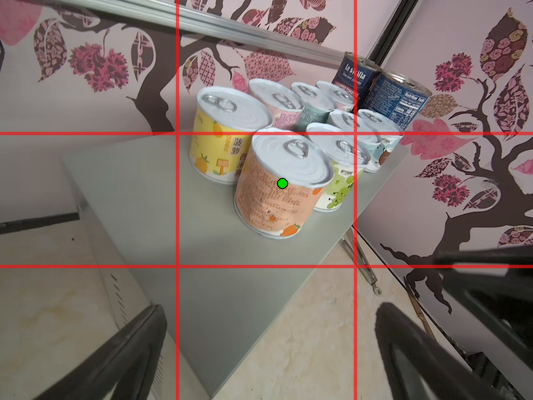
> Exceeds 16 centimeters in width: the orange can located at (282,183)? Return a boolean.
false
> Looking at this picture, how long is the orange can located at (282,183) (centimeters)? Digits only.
9.4
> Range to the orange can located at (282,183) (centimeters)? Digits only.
16.5
